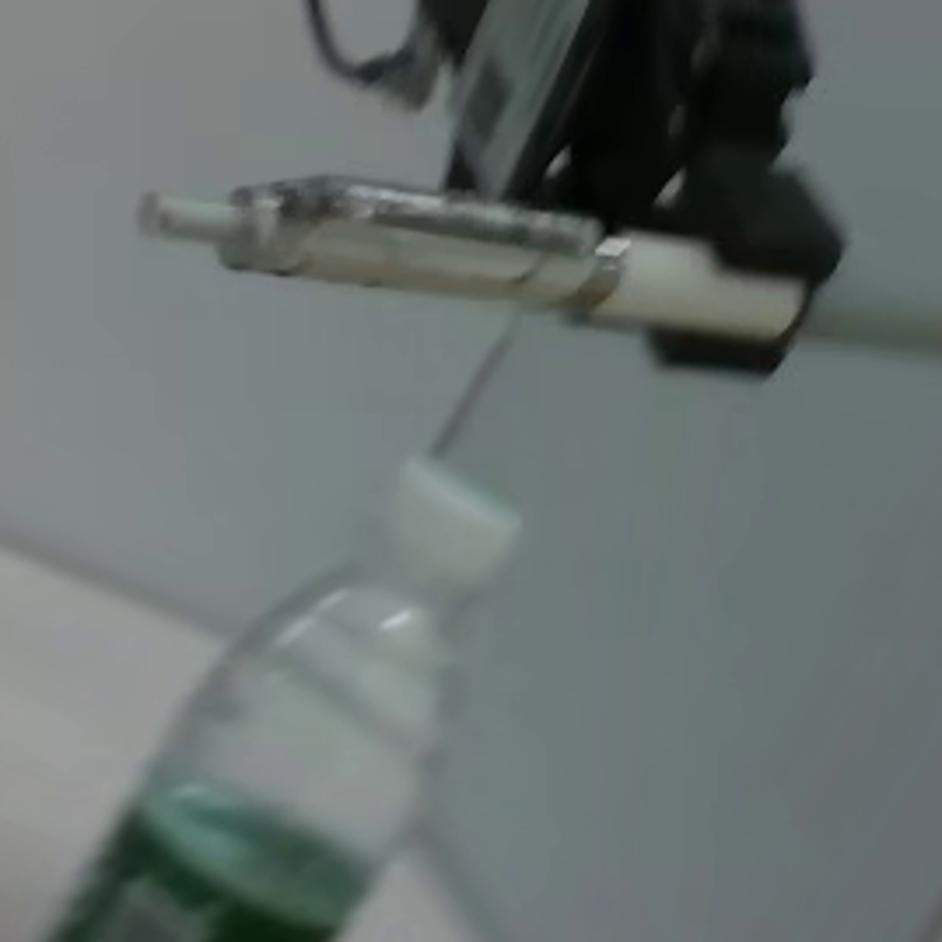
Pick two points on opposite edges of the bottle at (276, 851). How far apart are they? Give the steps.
Actual size ≈ 5.6 cm
Endpoints: (146, 775), (360, 901)
Size in pixels = sqrt((360 - 146)^2 + (901 - 775)^2) = 248 px
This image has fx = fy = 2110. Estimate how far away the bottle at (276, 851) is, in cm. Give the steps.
Distance from the camera = focal length * actual size / size in pixels = 2110 * 5.6 / 248 = 47.6 cm
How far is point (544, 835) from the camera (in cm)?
77.9
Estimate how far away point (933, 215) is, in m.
0.76
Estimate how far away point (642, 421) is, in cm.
84.3
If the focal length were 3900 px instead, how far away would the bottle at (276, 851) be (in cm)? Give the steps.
Distance from the camera = focal length * actual size / size in pixels = 3900 * 5.6 / 248 = 88.1 cm
